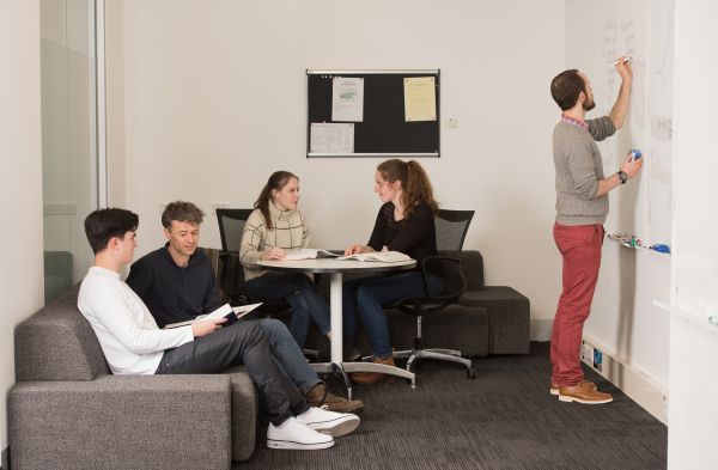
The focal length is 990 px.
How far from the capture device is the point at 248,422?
386cm

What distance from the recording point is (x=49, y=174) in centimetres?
431

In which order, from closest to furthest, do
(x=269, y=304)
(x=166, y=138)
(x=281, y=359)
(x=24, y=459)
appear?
(x=24, y=459) < (x=281, y=359) < (x=269, y=304) < (x=166, y=138)

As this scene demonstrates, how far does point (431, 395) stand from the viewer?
16.6ft

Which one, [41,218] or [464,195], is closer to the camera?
[41,218]

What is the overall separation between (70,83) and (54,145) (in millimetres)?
561

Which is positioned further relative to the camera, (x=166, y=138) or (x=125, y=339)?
(x=166, y=138)

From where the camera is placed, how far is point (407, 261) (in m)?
5.01

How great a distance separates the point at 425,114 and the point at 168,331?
313 cm

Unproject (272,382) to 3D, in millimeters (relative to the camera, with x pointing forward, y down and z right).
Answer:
(4004, 596, -351)

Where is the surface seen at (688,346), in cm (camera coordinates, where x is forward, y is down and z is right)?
(287, 32, 96)

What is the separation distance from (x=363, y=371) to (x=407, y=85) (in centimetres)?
216

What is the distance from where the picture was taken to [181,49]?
21.1 feet

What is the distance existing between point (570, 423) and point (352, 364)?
121 centimetres

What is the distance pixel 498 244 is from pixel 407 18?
1.62 m

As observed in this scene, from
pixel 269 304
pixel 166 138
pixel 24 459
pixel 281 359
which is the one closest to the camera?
pixel 24 459

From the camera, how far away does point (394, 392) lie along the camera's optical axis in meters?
5.11

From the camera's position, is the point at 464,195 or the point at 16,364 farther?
the point at 464,195

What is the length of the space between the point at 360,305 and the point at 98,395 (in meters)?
2.14

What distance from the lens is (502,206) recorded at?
6582 mm

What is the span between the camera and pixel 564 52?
650cm

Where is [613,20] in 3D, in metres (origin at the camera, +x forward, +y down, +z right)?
(5.25, -1.14, 1.35)

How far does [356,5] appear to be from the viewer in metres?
6.47
